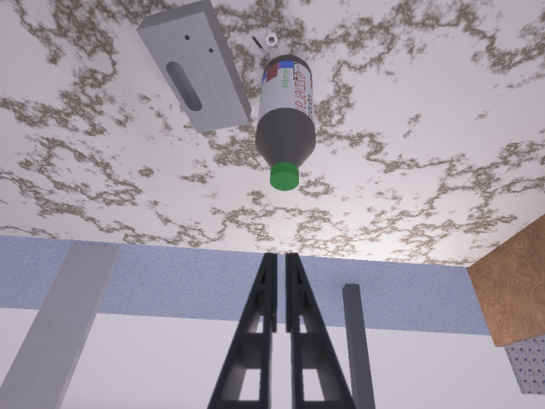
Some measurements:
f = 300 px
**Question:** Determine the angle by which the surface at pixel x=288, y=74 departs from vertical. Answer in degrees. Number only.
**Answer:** 0

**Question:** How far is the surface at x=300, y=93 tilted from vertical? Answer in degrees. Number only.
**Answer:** 0

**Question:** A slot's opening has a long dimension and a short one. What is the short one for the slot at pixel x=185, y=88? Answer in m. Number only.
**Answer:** 0.02

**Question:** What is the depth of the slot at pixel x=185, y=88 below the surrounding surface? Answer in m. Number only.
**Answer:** 0.02

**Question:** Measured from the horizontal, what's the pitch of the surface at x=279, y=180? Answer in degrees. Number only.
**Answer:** 0

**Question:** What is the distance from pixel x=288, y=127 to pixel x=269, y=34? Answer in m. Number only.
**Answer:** 0.14

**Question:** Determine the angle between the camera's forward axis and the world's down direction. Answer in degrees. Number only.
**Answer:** 54

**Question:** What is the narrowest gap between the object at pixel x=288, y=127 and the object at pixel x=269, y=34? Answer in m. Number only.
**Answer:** 0.02

